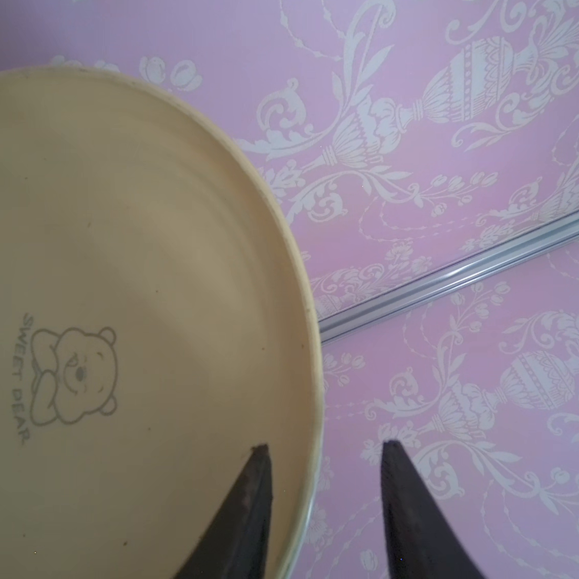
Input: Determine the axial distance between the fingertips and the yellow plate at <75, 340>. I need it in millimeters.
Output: Around 42 millimeters forward.
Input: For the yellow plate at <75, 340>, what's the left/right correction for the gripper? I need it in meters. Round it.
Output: From here, 0.10 meters left.
